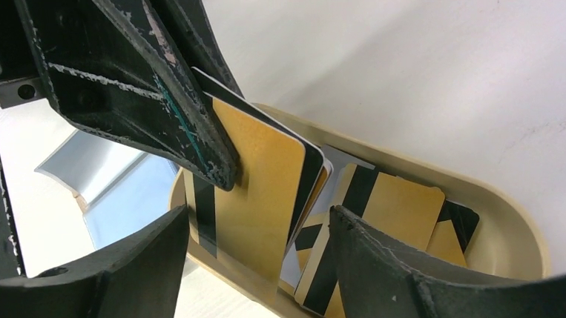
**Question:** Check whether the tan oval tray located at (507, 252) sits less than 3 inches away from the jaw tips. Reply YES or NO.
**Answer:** NO

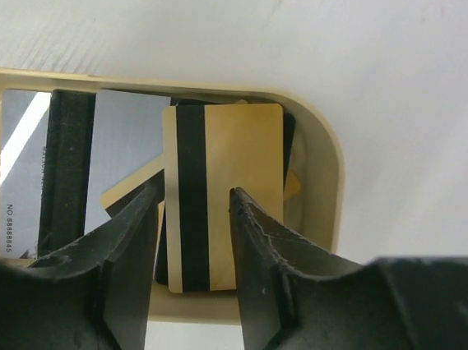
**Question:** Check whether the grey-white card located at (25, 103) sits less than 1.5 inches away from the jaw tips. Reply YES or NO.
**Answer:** NO

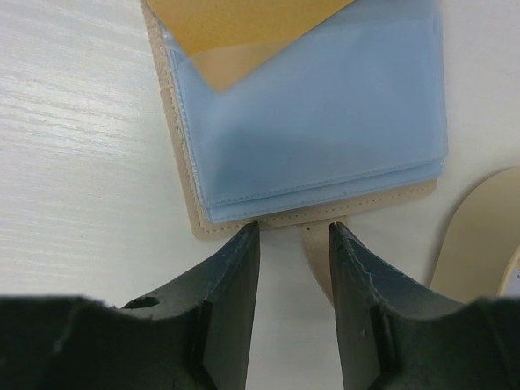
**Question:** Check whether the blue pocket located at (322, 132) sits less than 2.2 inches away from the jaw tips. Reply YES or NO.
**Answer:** YES

